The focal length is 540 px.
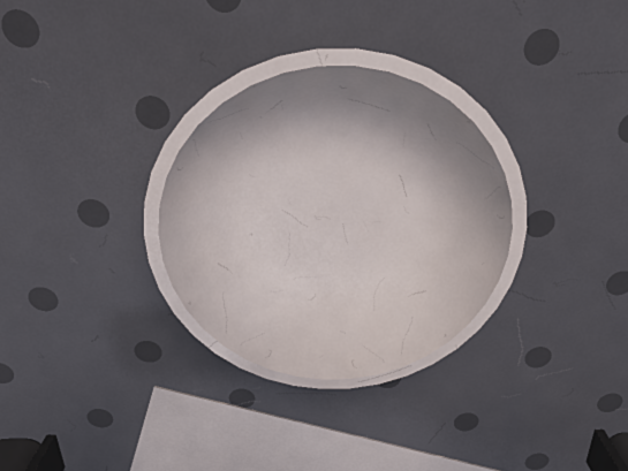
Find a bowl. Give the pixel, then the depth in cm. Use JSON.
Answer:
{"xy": [335, 218], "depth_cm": 13.2}

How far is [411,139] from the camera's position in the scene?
121 millimetres

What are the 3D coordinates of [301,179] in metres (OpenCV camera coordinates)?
(-0.003, -0.013, 0.127)

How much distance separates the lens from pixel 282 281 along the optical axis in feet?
0.456

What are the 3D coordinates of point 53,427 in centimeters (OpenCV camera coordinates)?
(-8.0, 5.9, 17.0)

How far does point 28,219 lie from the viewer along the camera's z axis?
137 mm

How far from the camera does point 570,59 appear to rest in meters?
0.117

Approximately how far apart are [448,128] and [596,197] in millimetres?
50

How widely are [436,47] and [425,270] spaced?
0.174ft

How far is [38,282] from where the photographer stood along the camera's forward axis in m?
0.145

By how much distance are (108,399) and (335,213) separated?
92 mm

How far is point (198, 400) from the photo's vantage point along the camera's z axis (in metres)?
0.164

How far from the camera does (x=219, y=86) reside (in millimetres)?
99

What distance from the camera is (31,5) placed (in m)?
0.113
